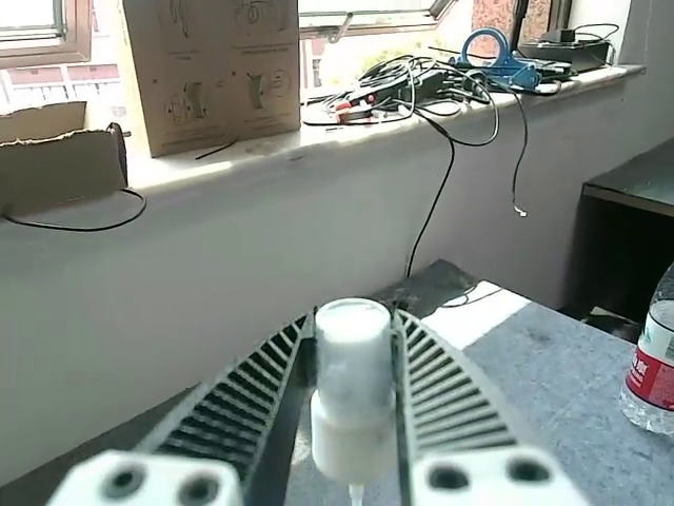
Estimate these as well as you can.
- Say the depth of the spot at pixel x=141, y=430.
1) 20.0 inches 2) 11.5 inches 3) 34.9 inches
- 1)
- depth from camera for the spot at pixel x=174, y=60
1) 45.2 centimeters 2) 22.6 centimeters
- 1)
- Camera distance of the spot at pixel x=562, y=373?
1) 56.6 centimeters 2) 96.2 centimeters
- 1)
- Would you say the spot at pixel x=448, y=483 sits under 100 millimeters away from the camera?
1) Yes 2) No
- 1)
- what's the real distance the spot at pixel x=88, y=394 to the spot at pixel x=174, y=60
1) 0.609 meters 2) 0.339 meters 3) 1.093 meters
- 2)
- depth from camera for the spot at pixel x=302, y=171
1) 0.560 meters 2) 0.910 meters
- 1)
